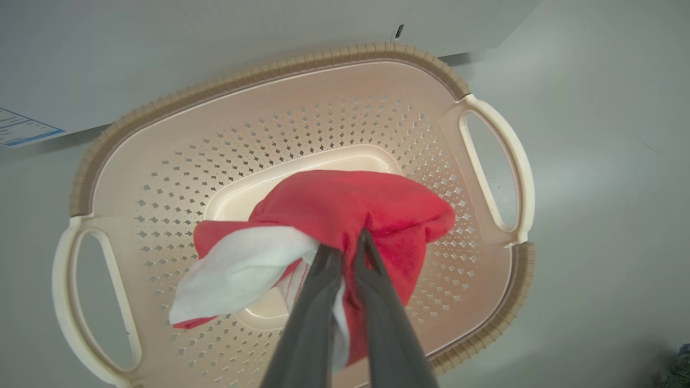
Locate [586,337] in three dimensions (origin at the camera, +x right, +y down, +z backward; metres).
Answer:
(0.323, 0.178, -0.340)

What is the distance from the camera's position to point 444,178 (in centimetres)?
20.1

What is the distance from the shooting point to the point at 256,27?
17.1 centimetres

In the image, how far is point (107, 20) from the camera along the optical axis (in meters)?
0.14

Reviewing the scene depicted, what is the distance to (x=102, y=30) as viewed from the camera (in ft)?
0.46

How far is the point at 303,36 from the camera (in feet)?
0.62

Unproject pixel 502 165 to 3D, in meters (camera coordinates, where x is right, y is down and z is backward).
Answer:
(0.218, -0.057, -0.366)

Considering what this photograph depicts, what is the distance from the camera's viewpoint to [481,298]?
0.18 metres

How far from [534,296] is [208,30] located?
1.499 feet

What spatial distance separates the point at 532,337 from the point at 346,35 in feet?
1.37

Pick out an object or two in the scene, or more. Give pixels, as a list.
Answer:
- basket (269,73)

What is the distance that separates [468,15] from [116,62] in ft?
0.86

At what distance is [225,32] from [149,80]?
0.07 metres

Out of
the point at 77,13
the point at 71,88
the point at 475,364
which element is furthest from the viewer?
the point at 475,364

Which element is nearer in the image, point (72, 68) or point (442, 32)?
point (72, 68)

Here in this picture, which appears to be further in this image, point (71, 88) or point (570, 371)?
point (570, 371)

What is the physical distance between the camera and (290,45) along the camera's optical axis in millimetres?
196

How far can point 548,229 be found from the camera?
0.35 metres
